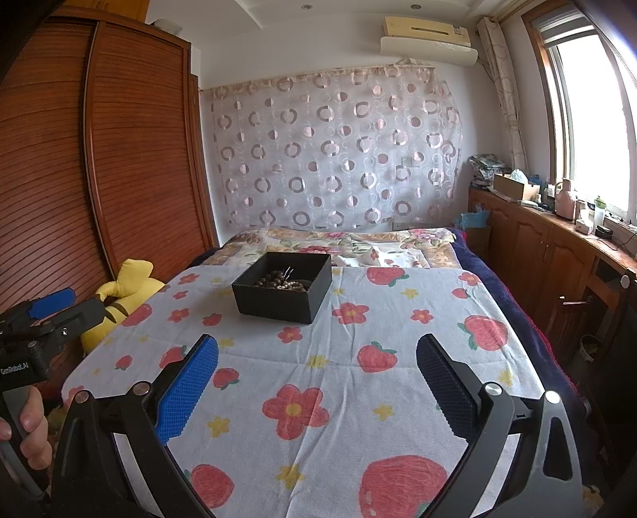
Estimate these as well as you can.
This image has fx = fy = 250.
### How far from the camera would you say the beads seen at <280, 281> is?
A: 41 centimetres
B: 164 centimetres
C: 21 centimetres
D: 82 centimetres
A

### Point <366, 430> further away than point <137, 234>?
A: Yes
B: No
B

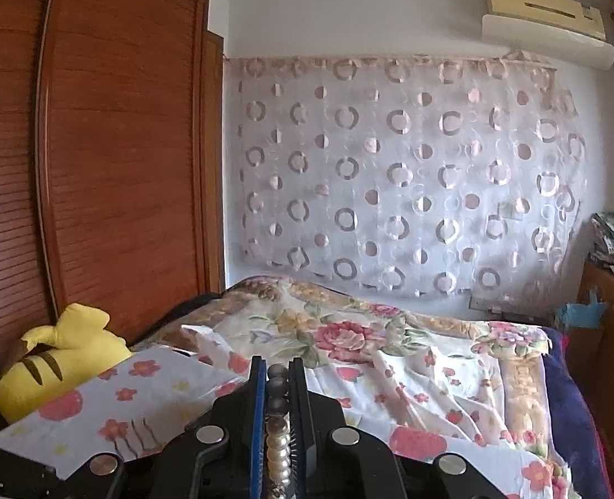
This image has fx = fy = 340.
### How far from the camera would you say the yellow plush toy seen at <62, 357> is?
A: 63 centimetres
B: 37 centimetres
A

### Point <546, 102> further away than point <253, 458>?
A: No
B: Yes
B

